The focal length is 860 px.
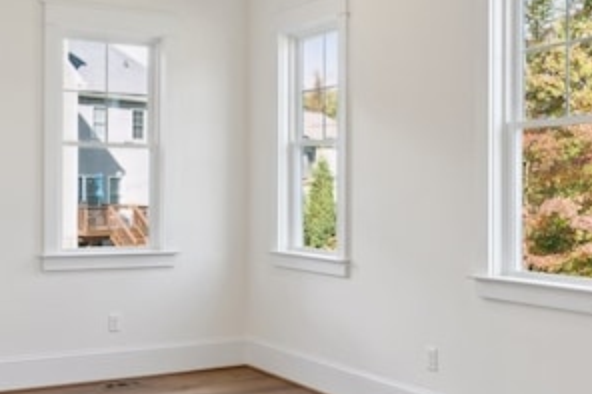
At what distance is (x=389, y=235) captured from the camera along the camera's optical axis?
4.84m

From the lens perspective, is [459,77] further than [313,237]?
No

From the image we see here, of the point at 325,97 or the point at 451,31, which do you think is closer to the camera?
the point at 451,31

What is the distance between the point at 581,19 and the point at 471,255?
1.20m

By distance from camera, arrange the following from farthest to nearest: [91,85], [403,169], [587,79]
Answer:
1. [91,85]
2. [403,169]
3. [587,79]

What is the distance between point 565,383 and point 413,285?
1043 millimetres

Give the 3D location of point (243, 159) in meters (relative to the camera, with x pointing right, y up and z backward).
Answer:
(-0.38, 0.27, -6.17)

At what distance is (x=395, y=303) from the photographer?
189 inches

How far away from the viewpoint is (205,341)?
5997 mm

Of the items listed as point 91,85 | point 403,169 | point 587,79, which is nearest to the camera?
point 587,79

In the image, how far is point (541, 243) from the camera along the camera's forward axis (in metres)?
4.10

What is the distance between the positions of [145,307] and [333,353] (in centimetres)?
134

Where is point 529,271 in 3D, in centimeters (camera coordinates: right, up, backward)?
(109, -35, -416)

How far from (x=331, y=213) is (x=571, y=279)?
185 centimetres

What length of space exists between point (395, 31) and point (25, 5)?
2305 millimetres

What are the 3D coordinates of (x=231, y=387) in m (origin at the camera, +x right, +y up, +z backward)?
(-0.42, -1.21, -5.48)

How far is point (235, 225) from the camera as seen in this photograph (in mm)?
6129

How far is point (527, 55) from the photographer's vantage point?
4176 millimetres

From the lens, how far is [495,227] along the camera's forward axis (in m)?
4.21

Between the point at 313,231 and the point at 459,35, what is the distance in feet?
5.87

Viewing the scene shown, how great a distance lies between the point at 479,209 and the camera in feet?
13.9

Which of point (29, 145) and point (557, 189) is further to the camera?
point (29, 145)

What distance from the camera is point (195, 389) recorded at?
5.40 metres
